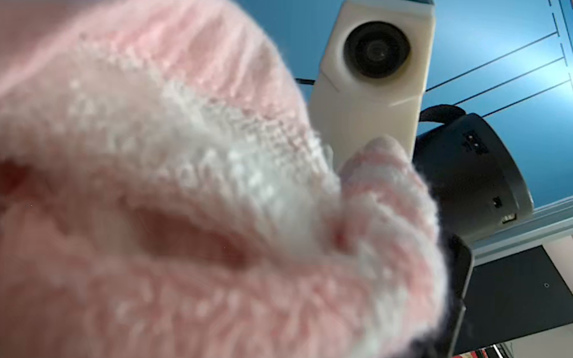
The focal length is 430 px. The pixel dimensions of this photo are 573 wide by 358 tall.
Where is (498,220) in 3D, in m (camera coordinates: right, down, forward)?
(0.108, 0.017, 0.264)

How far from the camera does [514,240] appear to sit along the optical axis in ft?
2.68

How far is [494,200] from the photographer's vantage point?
0.849 ft

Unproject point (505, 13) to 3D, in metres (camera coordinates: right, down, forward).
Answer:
(0.296, -0.222, 0.646)

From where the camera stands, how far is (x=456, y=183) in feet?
0.84

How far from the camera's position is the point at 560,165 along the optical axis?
2.543ft

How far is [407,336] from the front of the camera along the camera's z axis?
0.08 meters

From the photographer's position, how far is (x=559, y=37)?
671 mm

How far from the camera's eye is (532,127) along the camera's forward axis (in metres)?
0.74

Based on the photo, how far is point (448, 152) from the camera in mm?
262

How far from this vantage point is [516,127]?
29.01 inches
